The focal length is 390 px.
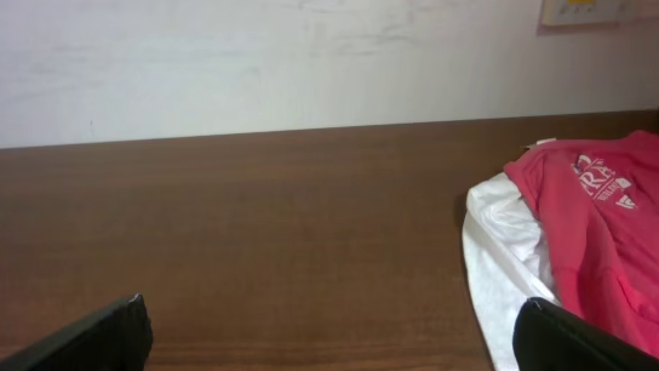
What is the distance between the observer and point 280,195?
0.47 m

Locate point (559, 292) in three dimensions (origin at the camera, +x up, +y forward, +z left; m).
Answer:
(-0.084, 0.308, -0.180)

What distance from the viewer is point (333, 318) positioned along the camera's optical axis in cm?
31.0

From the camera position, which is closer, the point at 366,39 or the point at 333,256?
the point at 333,256

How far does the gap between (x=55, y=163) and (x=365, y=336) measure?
1.756 feet

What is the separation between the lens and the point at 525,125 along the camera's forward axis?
2.001 ft

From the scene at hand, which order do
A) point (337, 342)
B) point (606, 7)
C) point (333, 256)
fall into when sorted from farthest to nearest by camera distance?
point (606, 7) → point (333, 256) → point (337, 342)

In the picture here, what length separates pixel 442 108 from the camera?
2.067 feet

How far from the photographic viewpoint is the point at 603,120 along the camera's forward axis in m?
0.61

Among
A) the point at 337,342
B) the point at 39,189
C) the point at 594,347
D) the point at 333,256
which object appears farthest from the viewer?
the point at 39,189

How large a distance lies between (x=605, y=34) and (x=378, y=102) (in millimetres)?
355

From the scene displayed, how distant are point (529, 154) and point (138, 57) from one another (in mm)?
550

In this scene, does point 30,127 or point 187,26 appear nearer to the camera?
point 187,26

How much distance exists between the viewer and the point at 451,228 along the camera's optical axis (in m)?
0.40

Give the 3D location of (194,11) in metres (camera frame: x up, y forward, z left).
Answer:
(0.242, 0.537, 0.187)

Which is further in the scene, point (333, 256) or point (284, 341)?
point (333, 256)

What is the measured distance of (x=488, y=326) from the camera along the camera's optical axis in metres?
0.29

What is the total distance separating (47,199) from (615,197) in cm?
65.5

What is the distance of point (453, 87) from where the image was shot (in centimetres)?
61.4

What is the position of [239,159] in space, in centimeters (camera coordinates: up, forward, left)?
(3.7, 55.4, 12.7)

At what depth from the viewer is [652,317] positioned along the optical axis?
0.28 metres

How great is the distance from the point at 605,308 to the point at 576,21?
1.503 feet

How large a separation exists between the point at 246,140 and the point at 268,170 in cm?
11.0
